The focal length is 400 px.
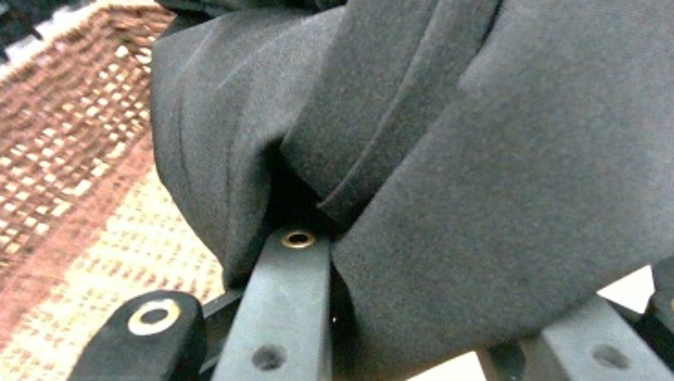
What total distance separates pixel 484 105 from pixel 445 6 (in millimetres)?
16

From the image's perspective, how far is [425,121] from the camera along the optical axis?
0.210ft

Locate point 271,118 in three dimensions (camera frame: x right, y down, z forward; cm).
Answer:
(-1.3, -1.4, 7.9)

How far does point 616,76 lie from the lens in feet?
0.174

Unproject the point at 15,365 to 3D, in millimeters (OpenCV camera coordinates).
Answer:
(-219, 120, 282)

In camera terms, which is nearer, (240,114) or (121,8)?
(240,114)

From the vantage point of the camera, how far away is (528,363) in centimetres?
6.2

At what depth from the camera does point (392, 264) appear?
0.221ft

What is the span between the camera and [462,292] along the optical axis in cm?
6.3

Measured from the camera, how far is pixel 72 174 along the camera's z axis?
365mm

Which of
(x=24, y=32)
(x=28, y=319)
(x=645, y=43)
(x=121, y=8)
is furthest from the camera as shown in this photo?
(x=24, y=32)

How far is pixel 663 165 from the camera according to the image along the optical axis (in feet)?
0.179

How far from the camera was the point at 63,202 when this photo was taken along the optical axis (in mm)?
363

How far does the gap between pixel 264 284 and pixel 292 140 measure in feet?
0.088

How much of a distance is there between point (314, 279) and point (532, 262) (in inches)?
1.40

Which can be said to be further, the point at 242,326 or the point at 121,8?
the point at 121,8

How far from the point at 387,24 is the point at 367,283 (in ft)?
0.145

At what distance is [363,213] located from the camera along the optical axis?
0.071 m

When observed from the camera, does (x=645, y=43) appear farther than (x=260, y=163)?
No

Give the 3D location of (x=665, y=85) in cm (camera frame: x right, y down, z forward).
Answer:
(4.6, -1.5, 5.3)

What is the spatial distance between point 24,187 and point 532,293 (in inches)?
15.42

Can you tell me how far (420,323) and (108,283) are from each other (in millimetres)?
314

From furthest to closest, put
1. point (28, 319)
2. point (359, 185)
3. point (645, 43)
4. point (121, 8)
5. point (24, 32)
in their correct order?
point (24, 32)
point (121, 8)
point (28, 319)
point (359, 185)
point (645, 43)
